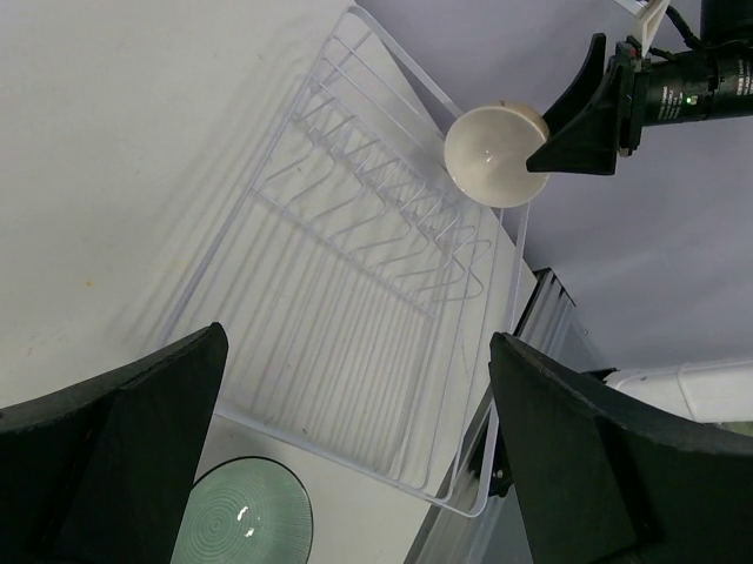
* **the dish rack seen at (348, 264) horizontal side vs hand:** left
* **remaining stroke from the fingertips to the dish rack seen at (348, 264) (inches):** 10.4
